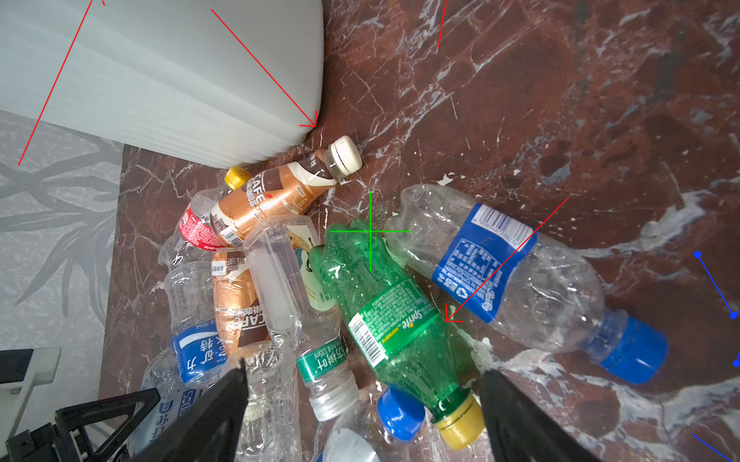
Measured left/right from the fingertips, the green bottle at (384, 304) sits 1.8 cm right.
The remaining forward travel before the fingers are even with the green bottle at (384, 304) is 7.2 cm.
